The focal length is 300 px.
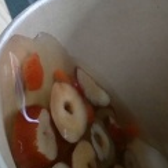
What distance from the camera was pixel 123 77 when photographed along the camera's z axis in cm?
12.3

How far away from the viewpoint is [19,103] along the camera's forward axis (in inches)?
3.28

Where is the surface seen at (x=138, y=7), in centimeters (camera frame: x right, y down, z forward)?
(1.9, -2.6, 9.9)

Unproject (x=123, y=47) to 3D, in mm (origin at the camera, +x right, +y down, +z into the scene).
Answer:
(15, -14, 114)

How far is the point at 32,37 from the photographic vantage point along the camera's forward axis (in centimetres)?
8.7

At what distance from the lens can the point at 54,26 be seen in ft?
0.303

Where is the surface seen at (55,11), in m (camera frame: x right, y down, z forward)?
(-0.009, -0.022, 0.090)

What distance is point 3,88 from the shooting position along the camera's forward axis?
78mm

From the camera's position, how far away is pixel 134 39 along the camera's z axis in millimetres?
111

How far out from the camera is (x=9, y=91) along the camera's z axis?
8.0 cm

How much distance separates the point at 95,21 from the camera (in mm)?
102

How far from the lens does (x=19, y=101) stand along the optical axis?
0.274 feet
